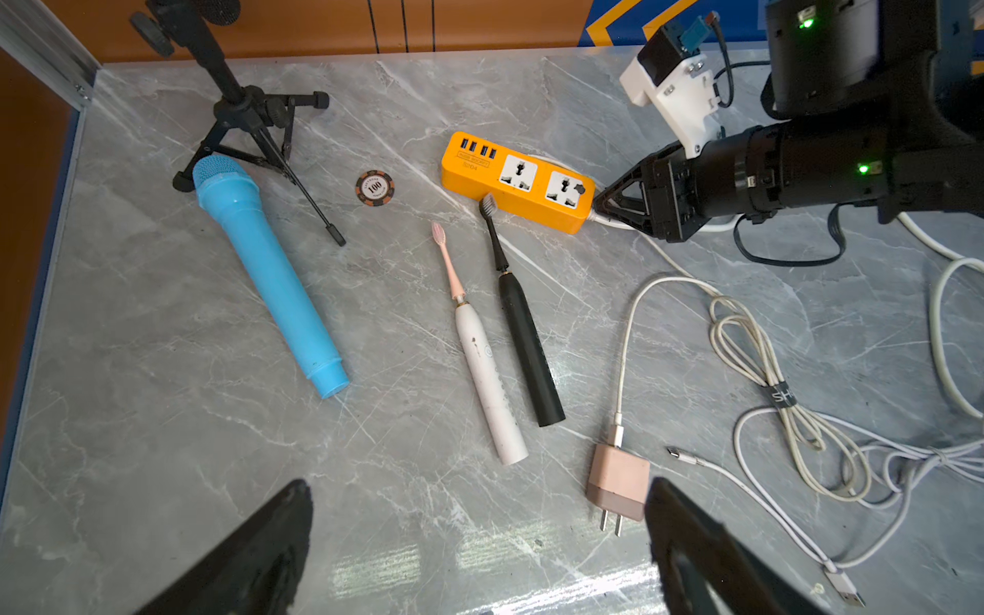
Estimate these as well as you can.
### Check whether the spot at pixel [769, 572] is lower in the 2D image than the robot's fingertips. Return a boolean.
true

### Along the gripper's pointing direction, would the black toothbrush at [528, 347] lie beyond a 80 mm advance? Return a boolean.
true

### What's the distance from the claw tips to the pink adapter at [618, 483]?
0.234 m

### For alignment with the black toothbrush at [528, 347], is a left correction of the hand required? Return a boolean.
false

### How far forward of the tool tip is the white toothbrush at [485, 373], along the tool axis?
0.179 m

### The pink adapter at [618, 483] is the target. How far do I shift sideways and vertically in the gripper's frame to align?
right by 0.112 m; down by 0.162 m

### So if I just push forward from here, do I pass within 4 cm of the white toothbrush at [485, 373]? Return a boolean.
false

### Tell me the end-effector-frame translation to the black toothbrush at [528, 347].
right by 0.042 m; down by 0.087 m; forward by 0.199 m

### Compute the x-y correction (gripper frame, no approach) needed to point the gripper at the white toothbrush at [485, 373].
right by 0.003 m; down by 0.100 m

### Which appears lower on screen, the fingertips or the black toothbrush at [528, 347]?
the fingertips

